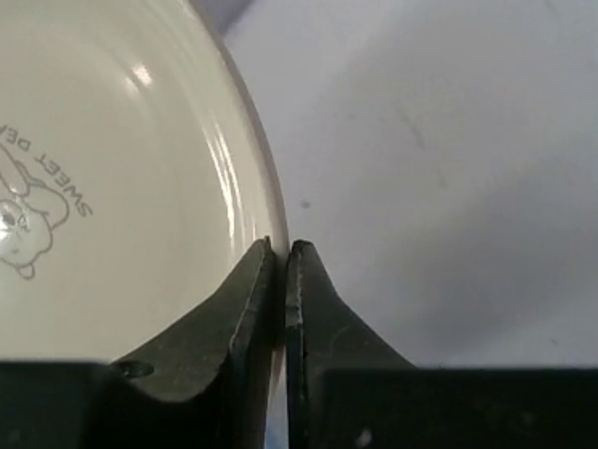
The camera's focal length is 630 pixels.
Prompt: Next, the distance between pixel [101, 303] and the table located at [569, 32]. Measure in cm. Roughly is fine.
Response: Estimated: 25 cm.

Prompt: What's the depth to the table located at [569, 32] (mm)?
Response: The depth is 299 mm.

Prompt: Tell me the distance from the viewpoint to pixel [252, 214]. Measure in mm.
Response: Somewhere near 160 mm.

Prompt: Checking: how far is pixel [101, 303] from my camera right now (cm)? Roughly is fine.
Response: Estimated at 19 cm.

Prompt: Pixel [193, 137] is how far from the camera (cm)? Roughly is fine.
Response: About 16 cm.

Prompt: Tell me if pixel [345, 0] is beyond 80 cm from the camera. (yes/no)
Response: No

